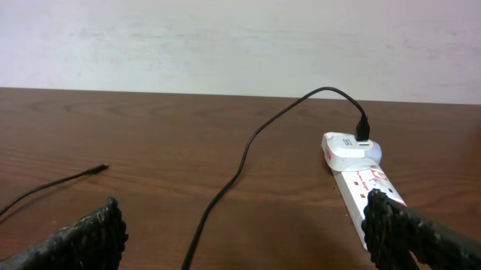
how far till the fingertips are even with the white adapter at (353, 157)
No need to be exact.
21cm
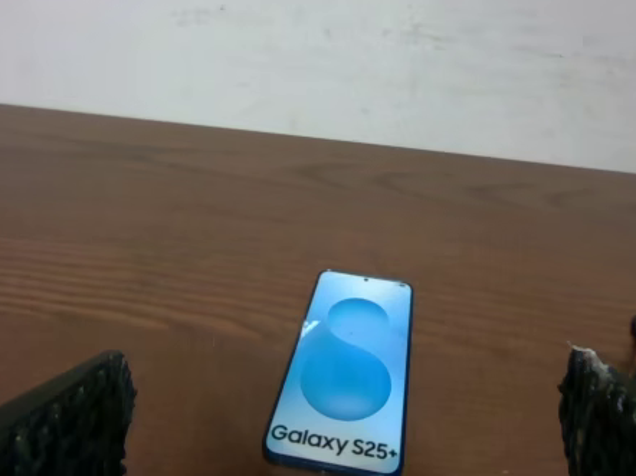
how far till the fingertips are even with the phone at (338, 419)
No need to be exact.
11cm
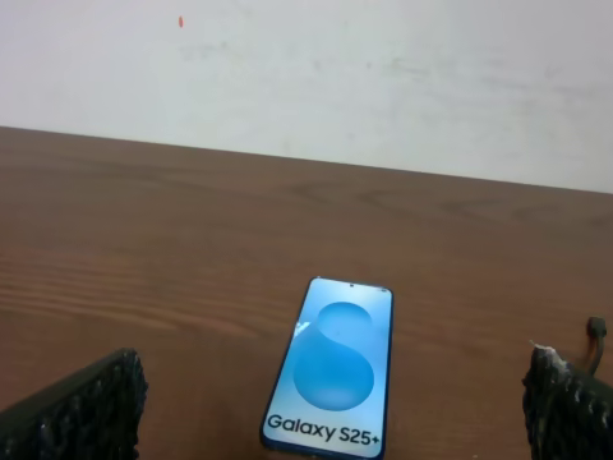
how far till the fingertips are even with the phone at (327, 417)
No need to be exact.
11cm
